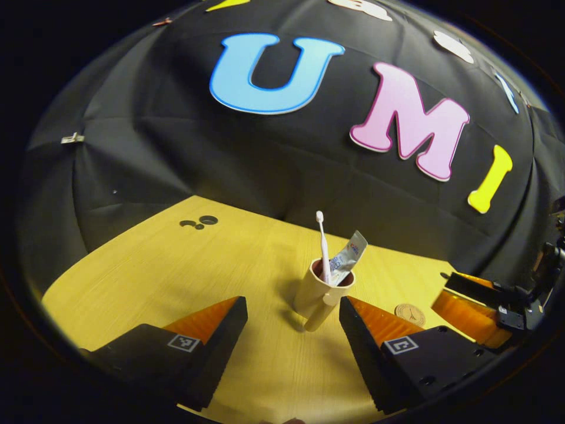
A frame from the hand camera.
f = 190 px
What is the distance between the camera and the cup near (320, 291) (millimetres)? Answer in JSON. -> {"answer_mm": 235}
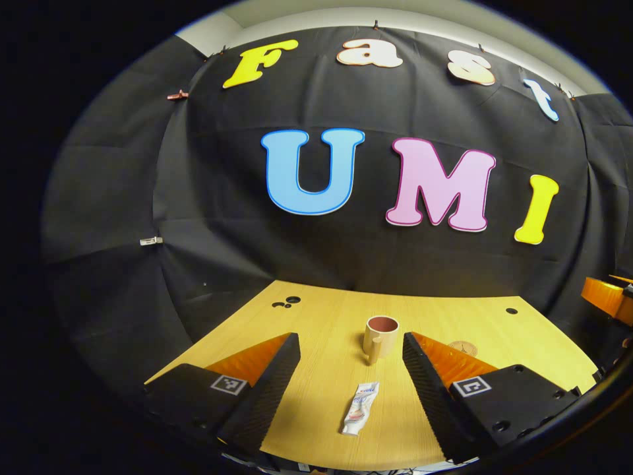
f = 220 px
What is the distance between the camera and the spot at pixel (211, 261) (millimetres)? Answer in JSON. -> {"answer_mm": 768}
